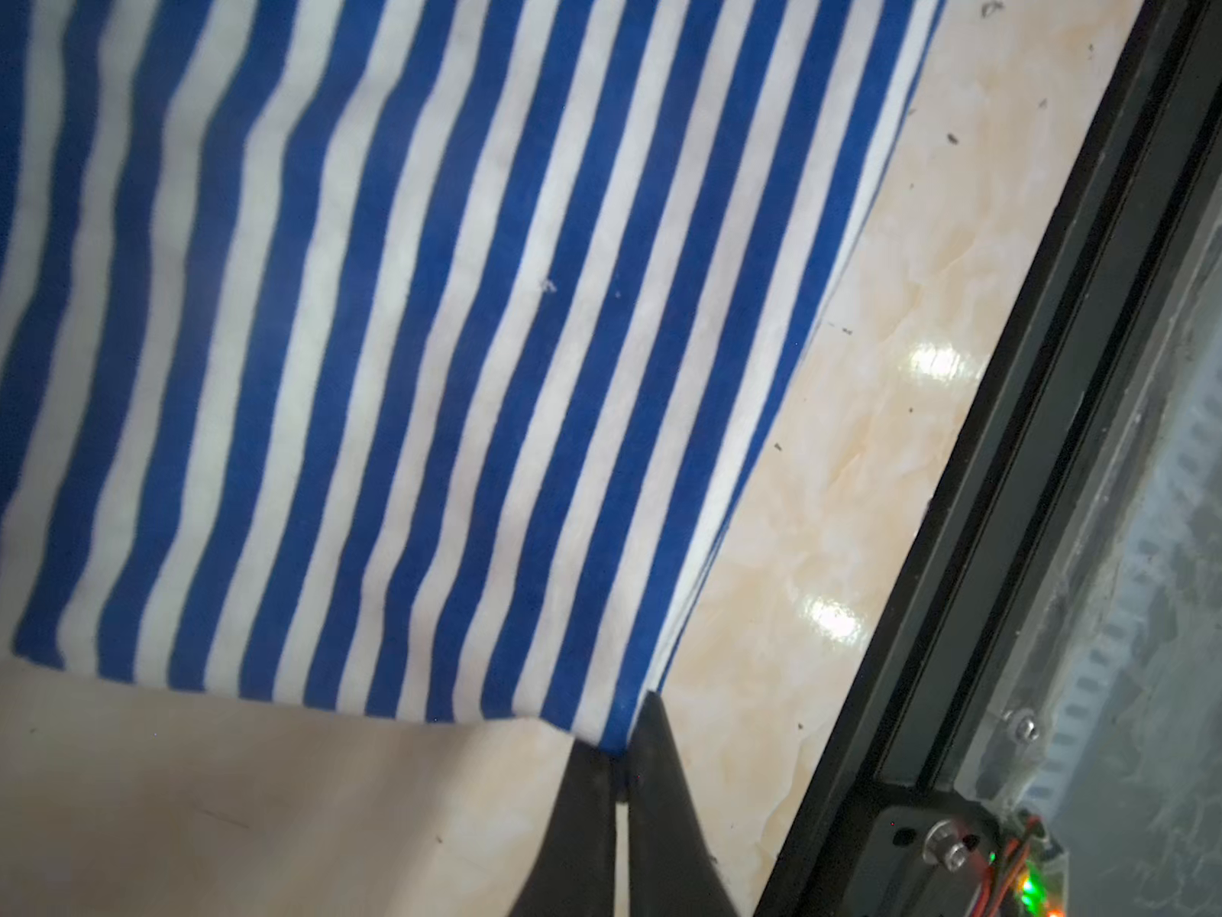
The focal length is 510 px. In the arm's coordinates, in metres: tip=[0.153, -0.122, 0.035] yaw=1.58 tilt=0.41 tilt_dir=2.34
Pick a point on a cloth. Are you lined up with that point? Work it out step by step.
Cloth: pixel (351, 294)
Spot straight below the gripper: (570, 638)
Gap right in the picture: about -0.040 m
Gap up in the picture: about 0.073 m
Picture right, in the arm's axes = (cos(yaw), sin(yaw)) = (cos(1.58), sin(1.58)) = (-0.009, 1.000)
Picture up, in the arm's axes = (-sin(yaw), cos(yaw)) = (-1.000, -0.009)
Move = gap right * picture right + gap up * picture up = -0.040 * (-0.009, 1.000) + 0.073 * (-1.000, -0.009) = (-0.073, -0.041) m
Target = tip + move = (0.153, -0.122) + (-0.073, -0.041) = (0.080, -0.163) m
Length of the move = sqrt((-0.073)^2 + (-0.041)^2) = 0.084 m
Lined up (within 0.02 m)? 0.084 >= 0.02, so no
